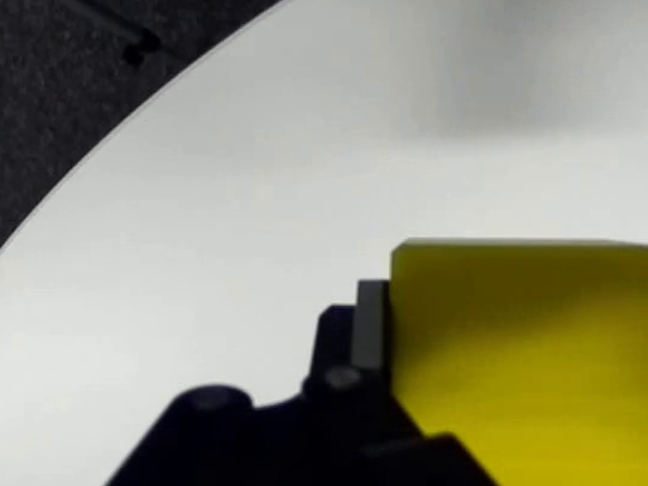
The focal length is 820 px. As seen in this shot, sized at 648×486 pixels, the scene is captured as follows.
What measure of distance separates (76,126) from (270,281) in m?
0.899

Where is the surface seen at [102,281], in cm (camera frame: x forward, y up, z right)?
(34.0, -1.6, -9.0)

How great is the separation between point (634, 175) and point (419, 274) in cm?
14.9

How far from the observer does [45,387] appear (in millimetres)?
365

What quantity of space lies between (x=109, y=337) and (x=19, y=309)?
0.137 ft

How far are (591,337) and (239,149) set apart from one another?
7.23 inches

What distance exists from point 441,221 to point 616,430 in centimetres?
15.4

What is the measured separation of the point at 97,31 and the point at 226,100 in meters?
0.863

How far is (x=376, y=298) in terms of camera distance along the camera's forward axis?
0.156 m

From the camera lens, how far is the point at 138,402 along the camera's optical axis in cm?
35.5

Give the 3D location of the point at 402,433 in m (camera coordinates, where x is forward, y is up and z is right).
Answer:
(0.107, -0.025, 0.010)

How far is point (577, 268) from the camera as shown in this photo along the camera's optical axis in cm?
15.1

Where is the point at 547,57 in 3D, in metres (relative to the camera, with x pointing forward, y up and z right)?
(0.268, 0.062, 0.074)

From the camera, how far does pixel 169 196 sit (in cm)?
32.0

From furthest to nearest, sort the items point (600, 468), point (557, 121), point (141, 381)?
1. point (141, 381)
2. point (557, 121)
3. point (600, 468)

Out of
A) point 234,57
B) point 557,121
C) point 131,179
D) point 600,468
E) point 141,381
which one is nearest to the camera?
point 600,468

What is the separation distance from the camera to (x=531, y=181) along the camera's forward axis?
28.3 centimetres

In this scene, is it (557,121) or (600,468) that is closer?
(600,468)

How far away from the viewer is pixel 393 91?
0.285 meters

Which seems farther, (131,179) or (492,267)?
(131,179)

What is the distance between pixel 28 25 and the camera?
111.2cm

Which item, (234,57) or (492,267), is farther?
(234,57)

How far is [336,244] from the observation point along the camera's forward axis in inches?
12.15
